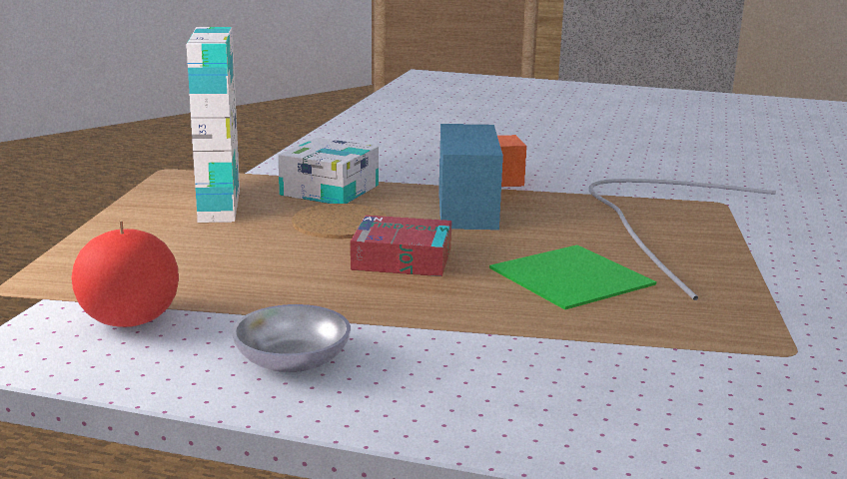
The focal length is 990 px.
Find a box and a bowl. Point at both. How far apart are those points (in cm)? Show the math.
Box: pixel (402, 245), depth ≈ 86.7 cm
Bowl: pixel (291, 336), depth ≈ 74.5 cm
Offset in the image plane ≈ 10.5 cm
Depth offset = 86.7 - 74.5 = 12.2 cm
Straight-line distance = √(offset in the image plane² + depth offset²) = √(10.5² + 12.2²) = 16.1 cm
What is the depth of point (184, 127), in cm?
432.8
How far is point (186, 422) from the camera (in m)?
0.64
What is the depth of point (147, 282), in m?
0.73
